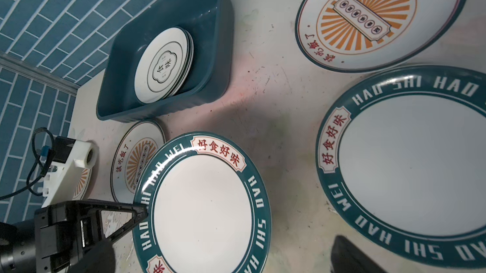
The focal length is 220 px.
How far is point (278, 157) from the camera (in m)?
0.311
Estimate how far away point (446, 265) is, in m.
0.183
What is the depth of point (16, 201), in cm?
65.6
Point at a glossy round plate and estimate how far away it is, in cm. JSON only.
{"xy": [421, 140], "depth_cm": 22.9}
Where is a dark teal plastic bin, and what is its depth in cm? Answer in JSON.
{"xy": [197, 8], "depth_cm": 48.8}
